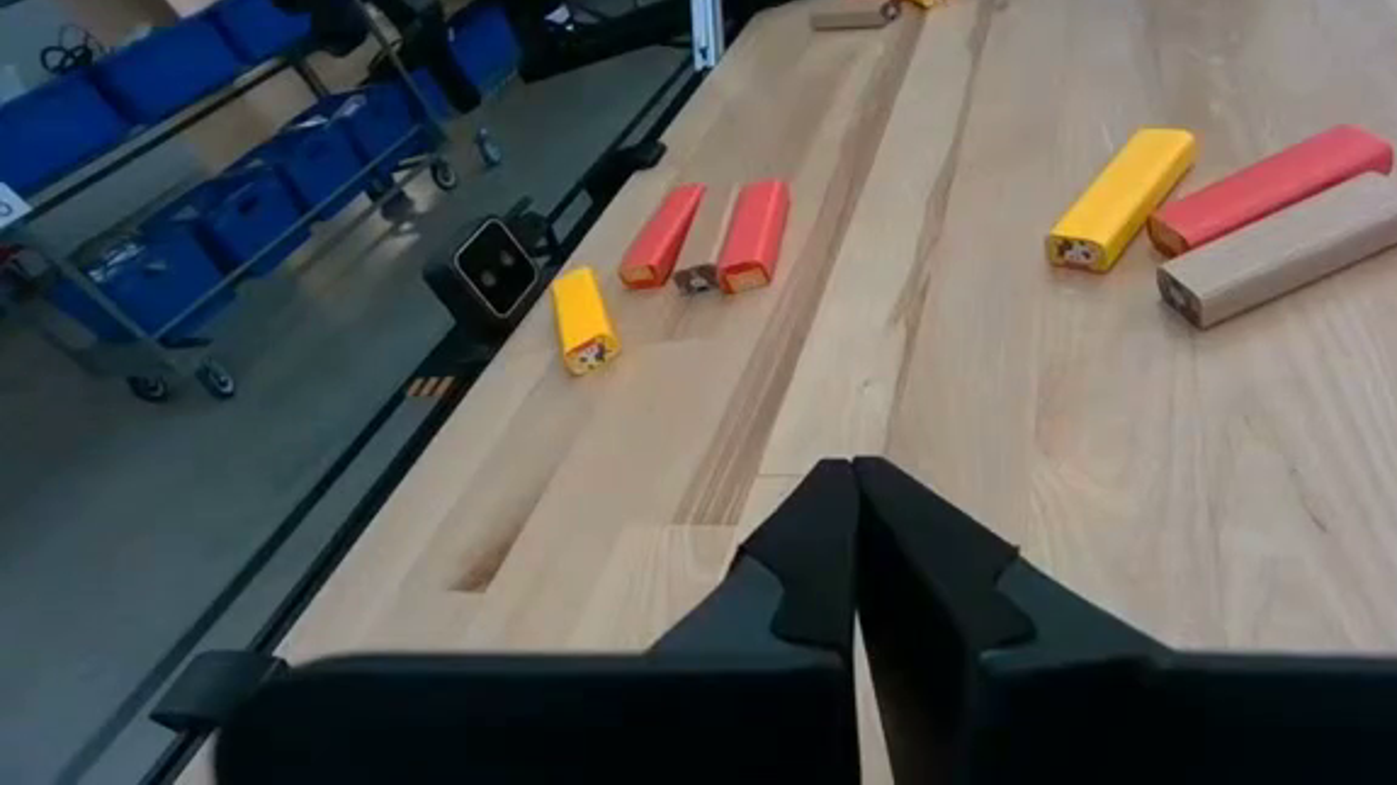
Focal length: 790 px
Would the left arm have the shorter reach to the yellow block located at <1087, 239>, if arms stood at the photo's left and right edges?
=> no
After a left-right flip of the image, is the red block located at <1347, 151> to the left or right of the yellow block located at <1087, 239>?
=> left
